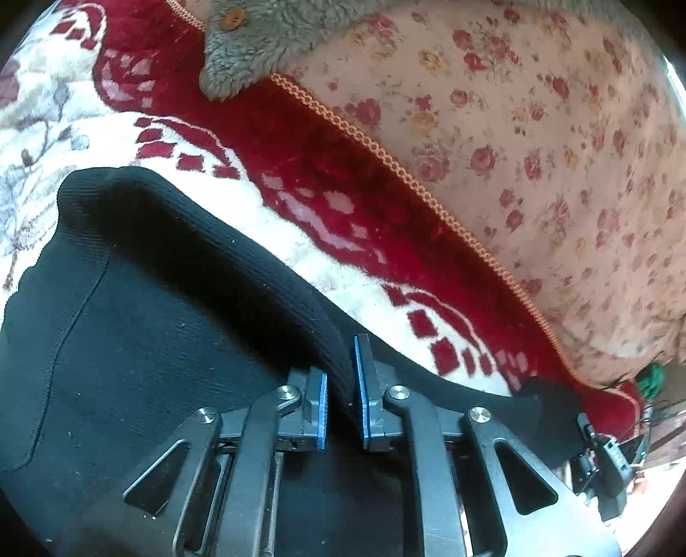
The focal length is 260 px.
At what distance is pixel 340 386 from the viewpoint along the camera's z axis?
0.093 metres

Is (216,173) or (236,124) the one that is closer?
(216,173)

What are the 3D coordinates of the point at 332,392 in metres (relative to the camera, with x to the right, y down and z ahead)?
(-0.003, 0.043, 0.094)

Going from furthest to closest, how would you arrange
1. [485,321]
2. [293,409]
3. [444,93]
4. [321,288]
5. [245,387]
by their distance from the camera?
[485,321], [444,93], [321,288], [245,387], [293,409]

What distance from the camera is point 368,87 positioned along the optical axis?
18.1 cm

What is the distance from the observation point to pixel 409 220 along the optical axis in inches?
8.76

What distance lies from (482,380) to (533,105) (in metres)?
0.267

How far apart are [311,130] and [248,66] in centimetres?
8.4

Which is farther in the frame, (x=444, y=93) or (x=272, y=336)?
(x=444, y=93)

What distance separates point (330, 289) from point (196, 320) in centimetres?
7.9

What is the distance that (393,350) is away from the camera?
135 millimetres

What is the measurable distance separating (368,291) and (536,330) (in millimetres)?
257

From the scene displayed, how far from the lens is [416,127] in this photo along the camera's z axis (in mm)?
192

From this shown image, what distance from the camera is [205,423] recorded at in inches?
2.42

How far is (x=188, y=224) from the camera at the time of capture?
0.096 m

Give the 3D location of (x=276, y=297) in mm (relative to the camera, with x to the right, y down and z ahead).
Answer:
(-24, 6, 98)

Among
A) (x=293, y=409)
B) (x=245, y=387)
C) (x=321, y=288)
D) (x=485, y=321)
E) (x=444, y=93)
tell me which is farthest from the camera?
(x=485, y=321)

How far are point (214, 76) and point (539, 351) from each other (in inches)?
18.53

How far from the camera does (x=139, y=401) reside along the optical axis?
78mm

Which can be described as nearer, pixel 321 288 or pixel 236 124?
pixel 321 288

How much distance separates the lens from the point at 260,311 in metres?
0.103

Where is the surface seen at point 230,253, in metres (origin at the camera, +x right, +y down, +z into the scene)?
(-0.043, -0.011, 0.098)

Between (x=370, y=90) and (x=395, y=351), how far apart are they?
0.207 meters
